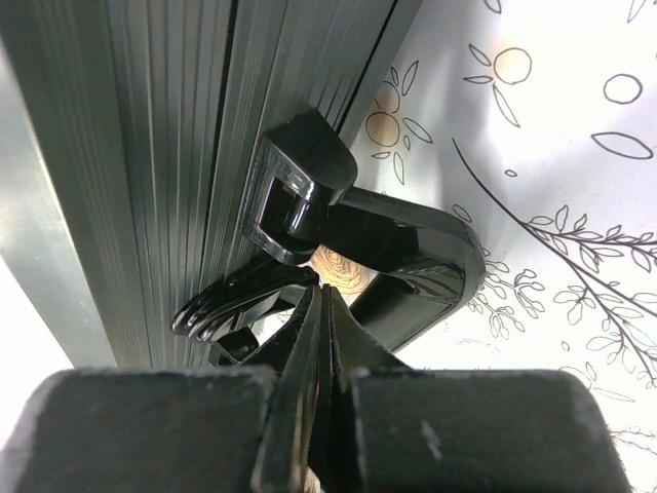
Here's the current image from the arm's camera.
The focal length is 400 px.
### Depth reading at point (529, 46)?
8.7 cm.

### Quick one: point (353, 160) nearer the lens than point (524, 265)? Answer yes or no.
Yes.

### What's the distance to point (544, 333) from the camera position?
11.7 cm.

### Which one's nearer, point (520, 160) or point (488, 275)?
Point (520, 160).

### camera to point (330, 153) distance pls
8.7 cm.

